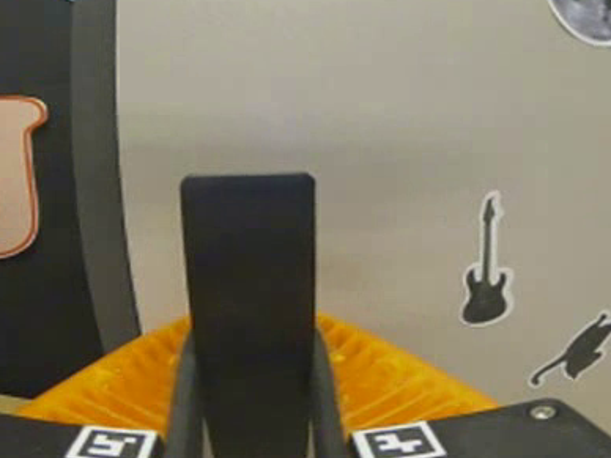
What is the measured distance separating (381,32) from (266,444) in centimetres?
16.3

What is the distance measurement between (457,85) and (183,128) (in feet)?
0.316

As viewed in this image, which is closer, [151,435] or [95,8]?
[151,435]

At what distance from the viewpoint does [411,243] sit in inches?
6.73

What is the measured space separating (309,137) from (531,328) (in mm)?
137

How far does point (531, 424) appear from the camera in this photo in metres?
0.077

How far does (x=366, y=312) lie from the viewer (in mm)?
177

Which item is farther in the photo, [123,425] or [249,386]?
[249,386]

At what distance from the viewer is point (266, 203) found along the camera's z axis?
0.122 metres

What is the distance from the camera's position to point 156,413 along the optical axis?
96 mm

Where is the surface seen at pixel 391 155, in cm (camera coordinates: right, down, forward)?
(3.0, -2.8, 16.0)

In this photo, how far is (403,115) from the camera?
157mm

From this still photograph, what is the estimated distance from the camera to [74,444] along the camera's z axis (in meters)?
0.070

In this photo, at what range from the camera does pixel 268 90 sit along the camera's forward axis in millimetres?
149

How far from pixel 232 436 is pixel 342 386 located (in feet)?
0.186

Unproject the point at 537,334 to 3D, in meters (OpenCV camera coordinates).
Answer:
(0.106, 0.059, 0.191)

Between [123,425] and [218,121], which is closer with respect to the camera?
[123,425]

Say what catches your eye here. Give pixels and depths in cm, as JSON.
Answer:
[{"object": "door", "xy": [436, 115], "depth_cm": 15.8}]
